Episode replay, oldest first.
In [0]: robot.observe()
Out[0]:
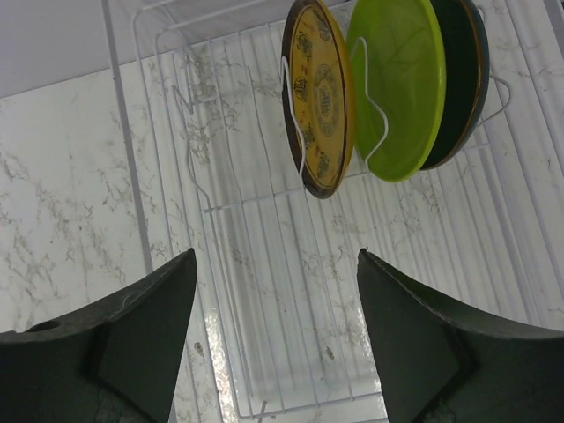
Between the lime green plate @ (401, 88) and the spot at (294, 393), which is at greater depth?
The spot at (294, 393)
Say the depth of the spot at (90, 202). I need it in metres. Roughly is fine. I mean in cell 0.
Approx. 0.37 meters
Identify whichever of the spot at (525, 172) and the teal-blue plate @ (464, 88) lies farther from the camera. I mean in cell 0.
The spot at (525, 172)
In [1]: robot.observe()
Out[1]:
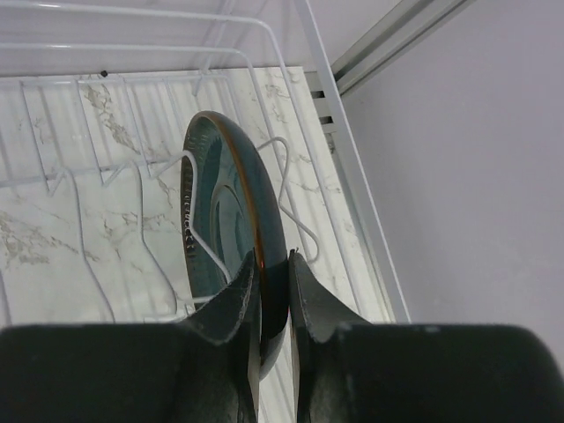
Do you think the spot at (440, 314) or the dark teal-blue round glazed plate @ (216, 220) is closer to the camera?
The dark teal-blue round glazed plate @ (216, 220)
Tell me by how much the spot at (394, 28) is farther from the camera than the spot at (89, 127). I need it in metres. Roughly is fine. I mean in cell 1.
Approx. 0.06 meters
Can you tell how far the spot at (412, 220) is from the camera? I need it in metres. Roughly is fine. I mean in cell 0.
Approx. 0.33 meters
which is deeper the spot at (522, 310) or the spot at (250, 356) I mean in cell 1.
The spot at (522, 310)
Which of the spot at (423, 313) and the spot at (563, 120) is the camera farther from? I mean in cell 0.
The spot at (563, 120)
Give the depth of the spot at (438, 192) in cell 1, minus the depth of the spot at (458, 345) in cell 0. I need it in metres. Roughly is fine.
0.26 meters
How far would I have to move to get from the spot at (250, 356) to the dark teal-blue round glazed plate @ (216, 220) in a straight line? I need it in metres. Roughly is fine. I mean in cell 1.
Approx. 0.14 meters
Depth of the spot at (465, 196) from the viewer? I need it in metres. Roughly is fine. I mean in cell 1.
Approx. 0.31 meters
